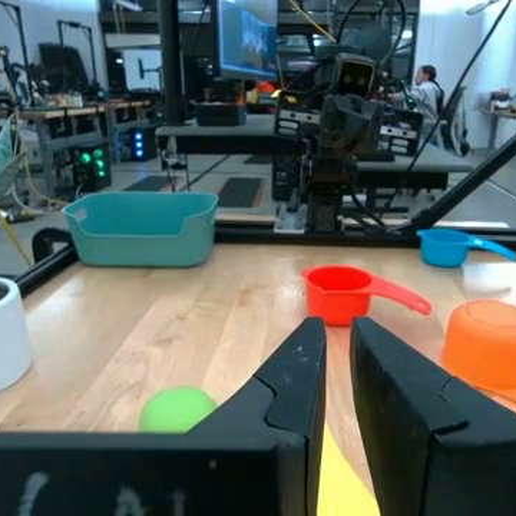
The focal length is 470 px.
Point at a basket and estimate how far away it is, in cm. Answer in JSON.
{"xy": [154, 241], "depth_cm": 63.3}
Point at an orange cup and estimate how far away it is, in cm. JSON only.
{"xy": [490, 351], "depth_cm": 37.1}
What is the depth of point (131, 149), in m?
4.741
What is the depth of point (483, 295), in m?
0.582
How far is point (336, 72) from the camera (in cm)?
56.6
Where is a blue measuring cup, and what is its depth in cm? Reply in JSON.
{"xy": [446, 244], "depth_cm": 66.0}
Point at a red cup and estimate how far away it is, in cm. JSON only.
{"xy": [338, 306], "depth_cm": 49.1}
